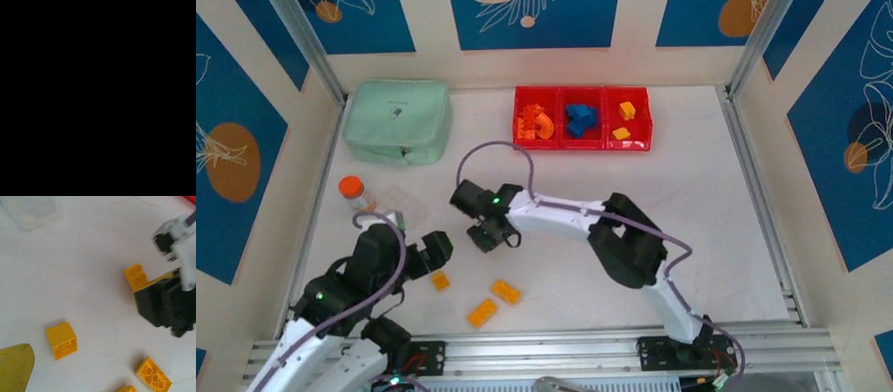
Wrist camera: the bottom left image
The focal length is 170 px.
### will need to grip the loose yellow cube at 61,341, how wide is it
3.2 cm

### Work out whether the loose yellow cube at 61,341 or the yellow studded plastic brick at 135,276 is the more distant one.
the yellow studded plastic brick

